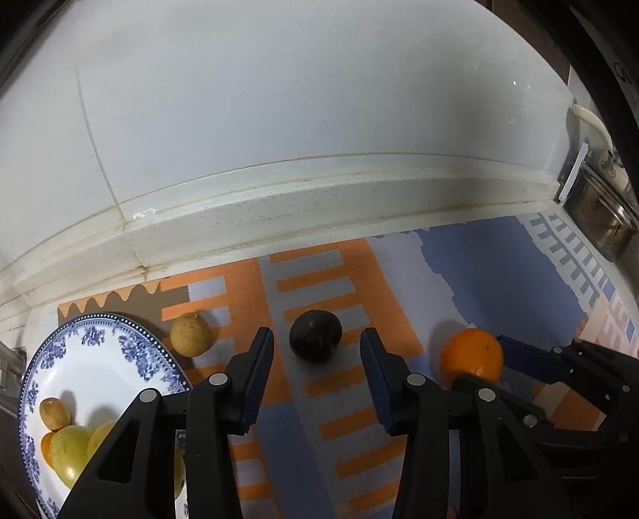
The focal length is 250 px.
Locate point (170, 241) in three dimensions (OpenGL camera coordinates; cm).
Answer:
(-11.6, 2.4, -17.0)

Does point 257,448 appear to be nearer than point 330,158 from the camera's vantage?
Yes

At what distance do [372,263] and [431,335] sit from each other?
0.069m

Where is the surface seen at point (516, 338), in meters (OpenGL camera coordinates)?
(0.158, -0.053, -0.141)

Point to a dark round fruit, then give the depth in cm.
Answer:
(316, 336), 12.4 cm

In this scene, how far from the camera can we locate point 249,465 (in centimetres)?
9.4

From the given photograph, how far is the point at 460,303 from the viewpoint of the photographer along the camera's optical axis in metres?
0.164

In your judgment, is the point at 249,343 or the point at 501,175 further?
the point at 501,175

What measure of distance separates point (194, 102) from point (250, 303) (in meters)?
0.140

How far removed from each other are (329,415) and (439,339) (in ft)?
0.285

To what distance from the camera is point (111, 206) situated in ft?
0.454

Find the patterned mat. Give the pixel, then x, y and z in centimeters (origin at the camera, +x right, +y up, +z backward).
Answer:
[359, 399], at (2.4, -7.1, -12.1)

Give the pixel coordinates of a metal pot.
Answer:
(599, 216)

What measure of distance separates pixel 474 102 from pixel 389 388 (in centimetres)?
25.9

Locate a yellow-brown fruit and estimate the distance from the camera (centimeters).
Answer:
[190,334], 12.2 centimeters

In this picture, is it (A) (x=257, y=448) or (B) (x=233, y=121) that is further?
(B) (x=233, y=121)

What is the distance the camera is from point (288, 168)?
0.175 m

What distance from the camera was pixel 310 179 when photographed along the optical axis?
0.184 m

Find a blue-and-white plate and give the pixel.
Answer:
(99, 359)

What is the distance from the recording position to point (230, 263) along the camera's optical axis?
0.175 metres

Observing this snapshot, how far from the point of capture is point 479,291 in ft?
0.561

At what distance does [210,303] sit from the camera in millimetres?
156

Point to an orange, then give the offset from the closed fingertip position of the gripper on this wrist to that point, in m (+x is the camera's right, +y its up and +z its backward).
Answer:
(471, 354), offset (0.081, -0.008, 0.027)
